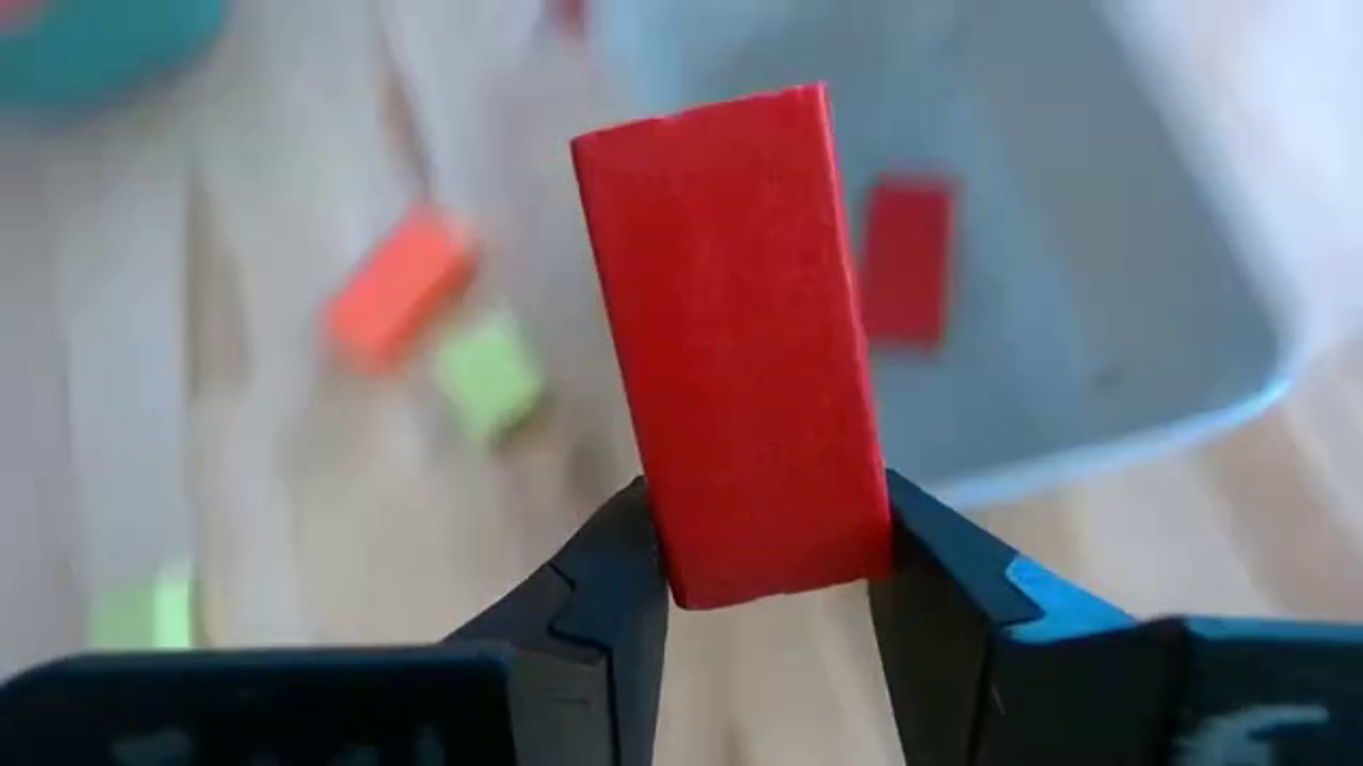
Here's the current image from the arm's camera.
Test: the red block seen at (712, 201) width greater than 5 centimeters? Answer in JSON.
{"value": false}
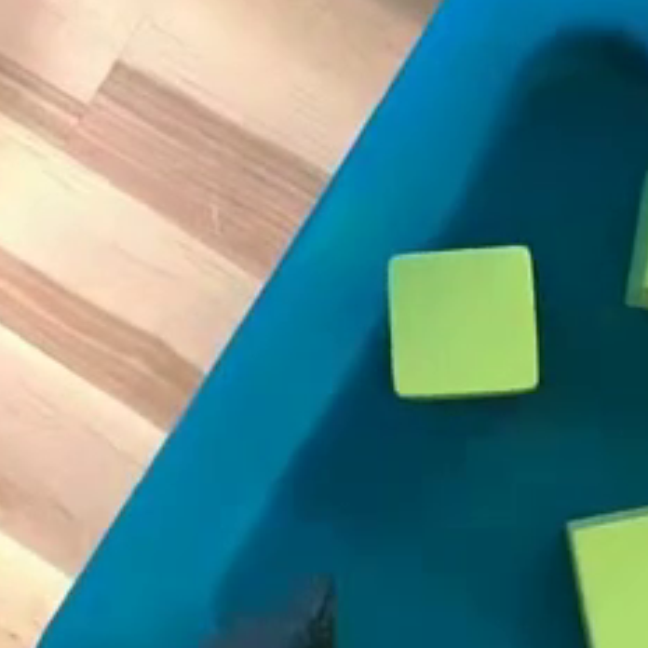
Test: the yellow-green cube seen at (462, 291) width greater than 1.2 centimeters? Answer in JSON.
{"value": true}
